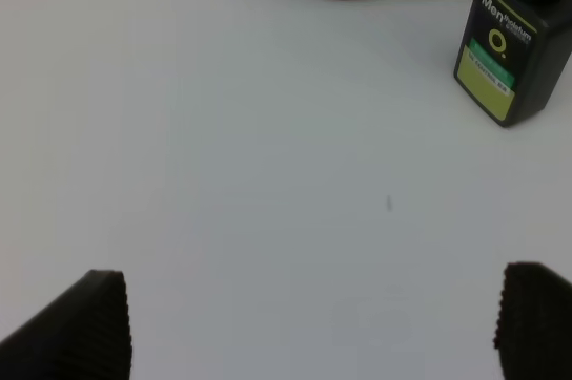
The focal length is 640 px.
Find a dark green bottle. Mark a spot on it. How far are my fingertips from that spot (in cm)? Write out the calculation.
Where the fingertips would meet: pixel (313, 286), depth ≈ 12.4 cm
Dark green bottle: pixel (527, 18), depth ≈ 36.5 cm
Forward = object depth - fingertip depth = 36.5 - 12.4 = 24.1 cm
Right of the fingertips ≈ 12.8 cm
Down from the fingertips ≈ -9.5 cm
Straight-line distance = √(forward² + right² + down²) = √(24.1² + 12.8² + (-9.5)²) = 28.9 cm
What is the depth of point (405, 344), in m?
0.344
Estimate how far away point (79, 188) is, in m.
0.410
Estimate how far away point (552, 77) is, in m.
0.403
